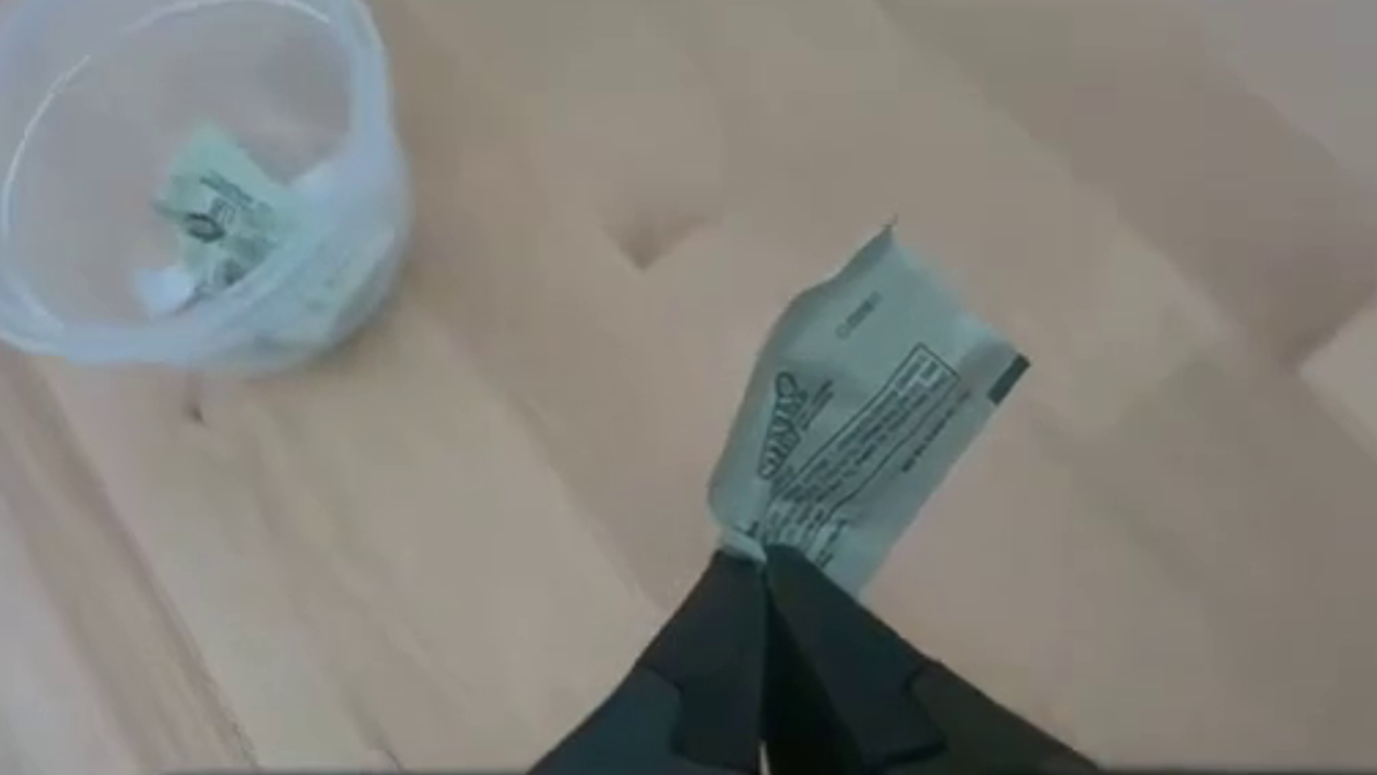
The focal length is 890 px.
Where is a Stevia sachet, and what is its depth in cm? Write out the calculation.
Pixel: (866, 428)
Opposite edges: (746, 554), (944, 288)
Size in pixels = sqrt((944 - 746)^2 + (554 - 288)^2) = 332 px
Physical size ≈ 4.1 cm
Distance from the camera = focal length * physical size / size in pixels = 890 * 4.1 / 332 = 11.0 cm
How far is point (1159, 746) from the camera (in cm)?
17.8
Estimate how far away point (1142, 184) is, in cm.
21.2
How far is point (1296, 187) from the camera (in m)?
0.205
